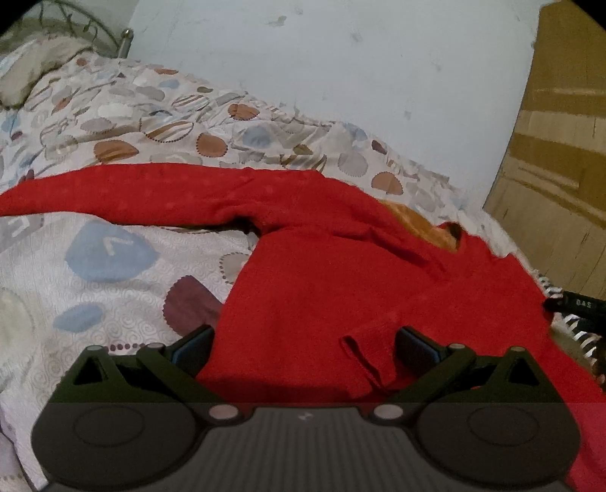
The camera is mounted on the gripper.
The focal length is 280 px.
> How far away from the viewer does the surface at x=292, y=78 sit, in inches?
45.9
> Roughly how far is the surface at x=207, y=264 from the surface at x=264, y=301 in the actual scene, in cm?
5.2
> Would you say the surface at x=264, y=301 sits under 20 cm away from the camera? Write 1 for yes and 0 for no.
1
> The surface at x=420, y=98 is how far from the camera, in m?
1.145
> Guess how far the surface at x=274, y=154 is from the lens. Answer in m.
0.440
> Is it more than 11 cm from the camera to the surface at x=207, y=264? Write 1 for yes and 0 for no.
1
